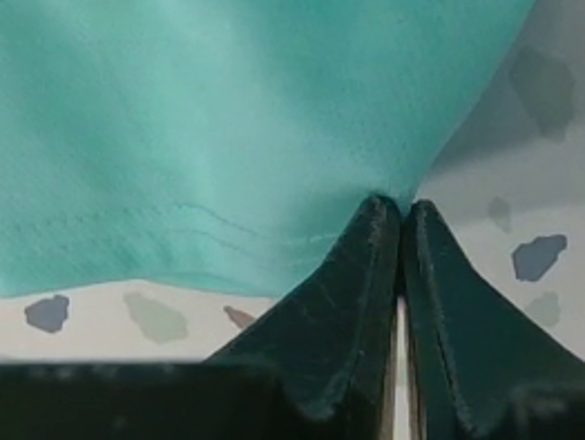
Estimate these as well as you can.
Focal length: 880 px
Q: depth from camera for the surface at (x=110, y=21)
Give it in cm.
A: 21.5
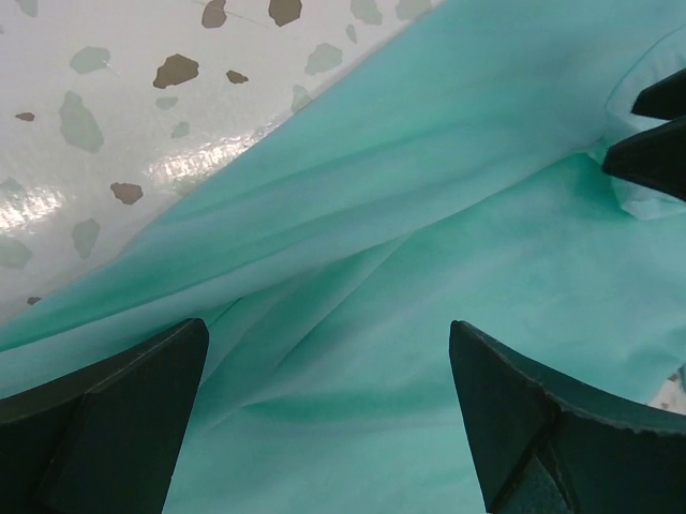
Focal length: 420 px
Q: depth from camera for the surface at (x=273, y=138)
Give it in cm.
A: 18.4
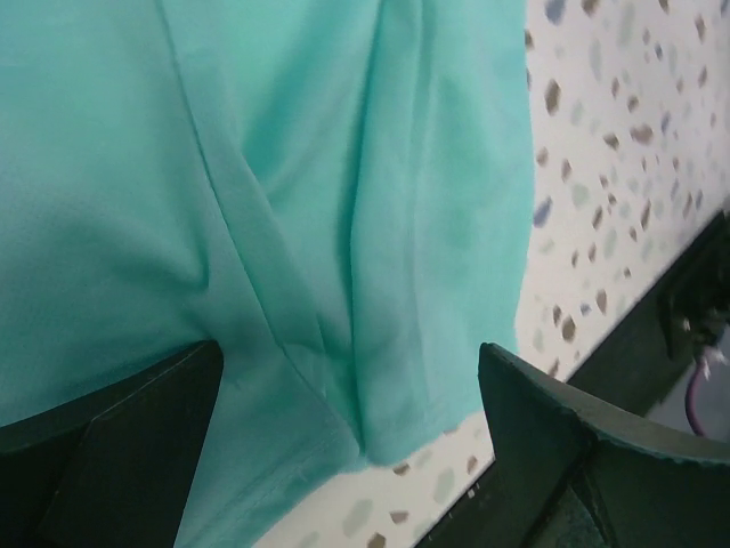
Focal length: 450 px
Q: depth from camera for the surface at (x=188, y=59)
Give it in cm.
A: 12.7
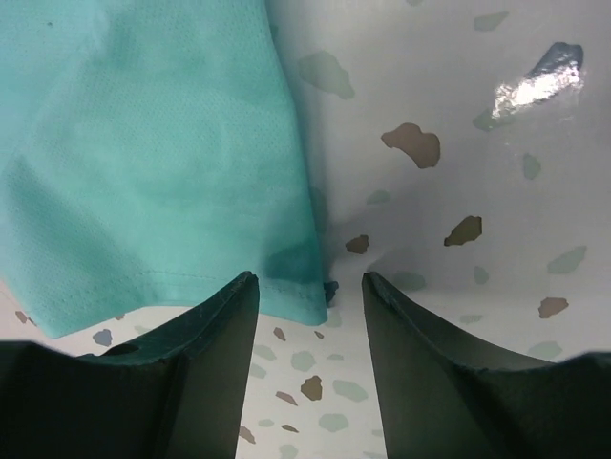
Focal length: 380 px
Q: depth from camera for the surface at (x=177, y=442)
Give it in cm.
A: 6.7
